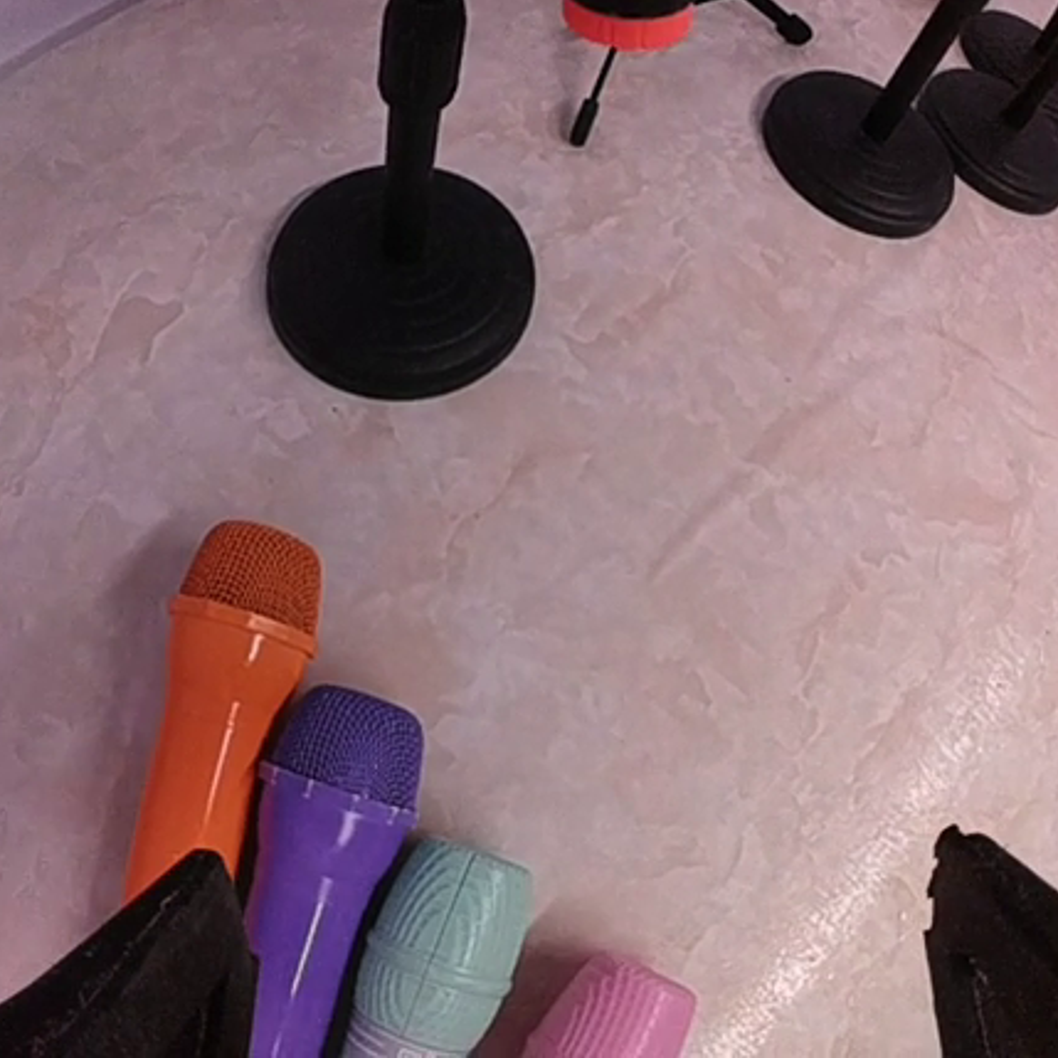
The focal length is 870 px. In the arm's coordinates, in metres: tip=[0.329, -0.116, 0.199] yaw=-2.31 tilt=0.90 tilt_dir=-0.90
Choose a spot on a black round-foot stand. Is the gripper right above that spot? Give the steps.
Black round-foot stand: pixel (884, 188)
Where the gripper would land: (486, 868)
Error right in the image: about 0.195 m
Error up in the image: about 0.304 m
Image right, in the arm's axes = (cos(yaw), sin(yaw)) = (cos(-2.31), sin(-2.31)) = (-0.674, -0.739)
Image up, in the arm's axes = (-sin(yaw), cos(yaw)) = (0.739, -0.674)
Move = error right * image right + error up * image up = 0.195 * (-0.674, -0.739) + 0.304 * (0.739, -0.674) = (0.093, -0.349) m
Target = tip + move = (0.329, -0.116) + (0.093, -0.349) = (0.422, -0.465) m
Distance to move = sqrt(0.093^2 + (-0.349)^2) = 0.361 m
Lined up (within 0.02 m)? 0.361 >= 0.02, so no
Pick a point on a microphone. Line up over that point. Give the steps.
Microphone: pixel (242, 639)
Where the gripper would land: (486, 868)
Error right in the image: about -0.072 m
Error up in the image: about 0.063 m
Image right, in the arm's axes = (cos(yaw), sin(yaw)) = (cos(-2.31), sin(-2.31)) = (-0.674, -0.739)
Image up, in the arm's axes = (-sin(yaw), cos(yaw)) = (0.739, -0.674)
Move = error right * image right + error up * image up = -0.072 * (-0.674, -0.739) + 0.063 * (0.739, -0.674) = (0.095, 0.011) m
Target = tip + move = (0.329, -0.116) + (0.095, 0.011) = (0.424, -0.105) m
Distance to move = sqrt(0.095^2 + 0.011^2) = 0.096 m
Lined up already (within 0.02 m)? 0.096 >= 0.02, so no
